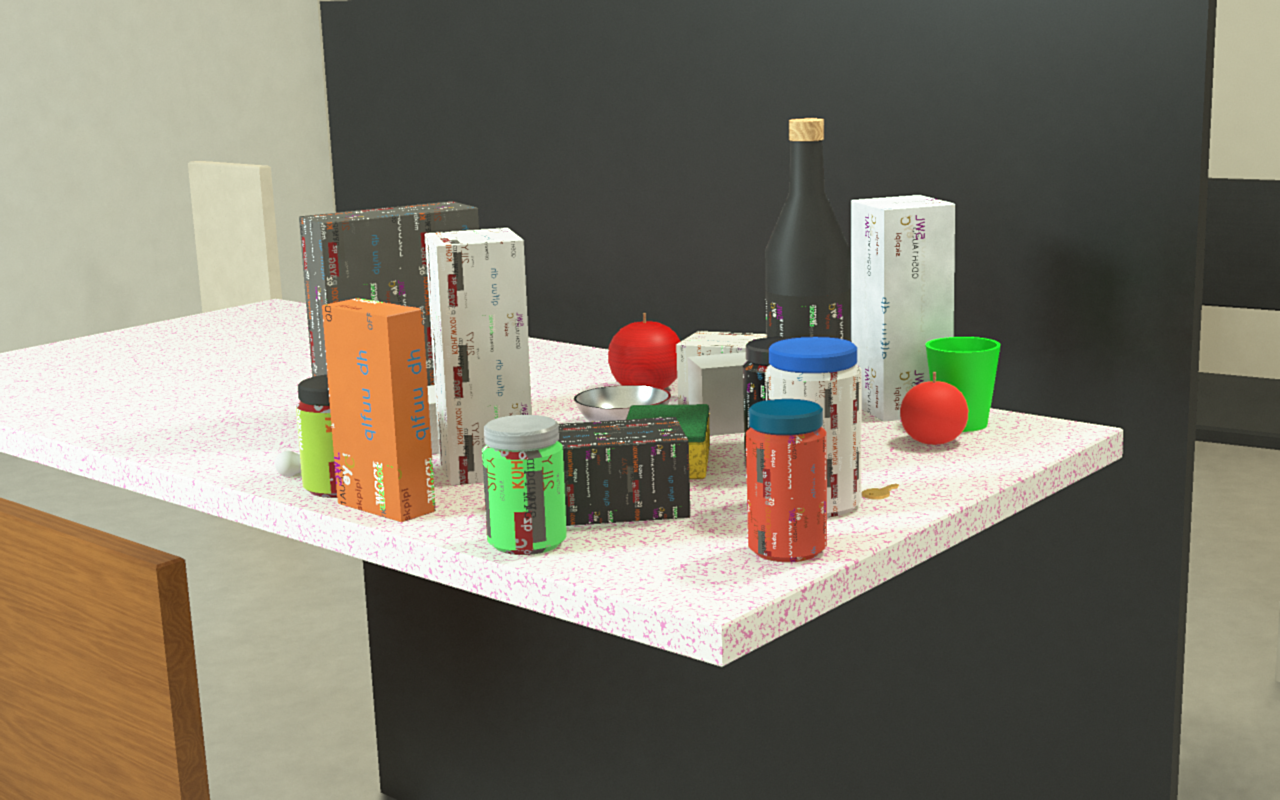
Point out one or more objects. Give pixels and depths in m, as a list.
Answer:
- jar (786, 480): 1.230 m
- cup (967, 372): 1.567 m

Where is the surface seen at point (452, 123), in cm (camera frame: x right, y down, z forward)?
(-25.5, -37.6, 227.9)

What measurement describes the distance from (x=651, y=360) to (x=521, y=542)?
49.6 centimetres

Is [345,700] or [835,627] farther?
[345,700]

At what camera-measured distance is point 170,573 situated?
2265 mm

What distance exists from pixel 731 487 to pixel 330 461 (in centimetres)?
34.5

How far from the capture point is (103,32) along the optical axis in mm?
5173

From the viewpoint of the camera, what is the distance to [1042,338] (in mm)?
1763

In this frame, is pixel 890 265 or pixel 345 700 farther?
pixel 345 700

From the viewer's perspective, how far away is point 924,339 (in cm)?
162.7

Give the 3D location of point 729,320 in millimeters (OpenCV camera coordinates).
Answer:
(109, -97, 2034)

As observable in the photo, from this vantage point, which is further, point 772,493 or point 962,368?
point 962,368

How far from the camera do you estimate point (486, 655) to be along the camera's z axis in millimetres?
2464

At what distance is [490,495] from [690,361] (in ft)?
1.307

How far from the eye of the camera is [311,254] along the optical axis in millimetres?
1591

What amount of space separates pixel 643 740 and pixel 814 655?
345mm

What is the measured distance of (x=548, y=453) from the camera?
1272 millimetres

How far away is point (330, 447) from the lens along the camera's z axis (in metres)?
1.431
